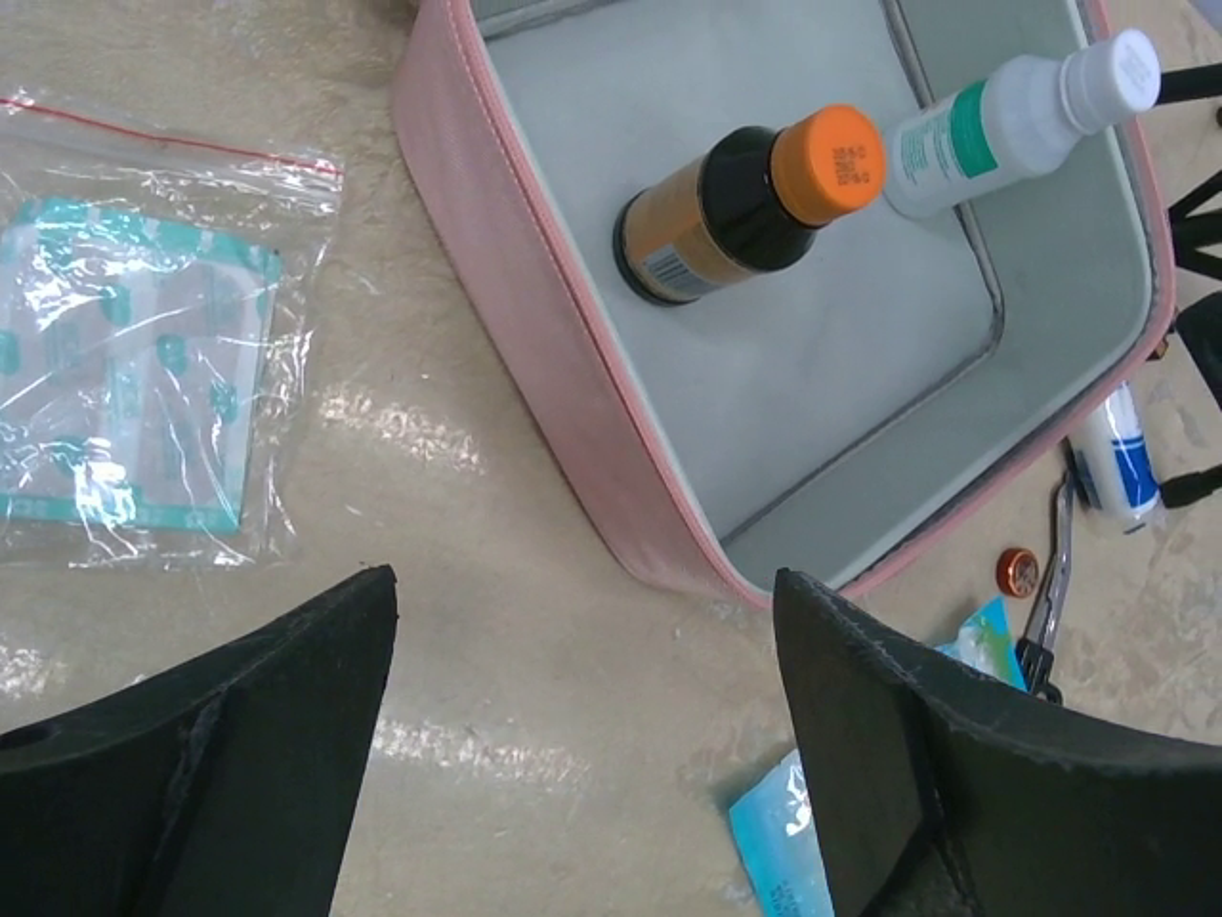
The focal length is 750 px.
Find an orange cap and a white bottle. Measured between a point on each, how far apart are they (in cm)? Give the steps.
Orange cap: pixel (829, 161), depth ~ 19.6 cm
White bottle: pixel (1012, 125), depth ~ 27.8 cm
Gap across the image ~ 10.4 cm
Depth gap = 27.8 - 19.6 = 8.2 cm
Distance = sqrt(gap across the image**2 + depth gap**2) = sqrt(10.4**2 + 8.2**2) = 13.2 cm
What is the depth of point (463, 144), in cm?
20.1
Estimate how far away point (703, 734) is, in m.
0.303
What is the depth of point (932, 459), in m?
0.282
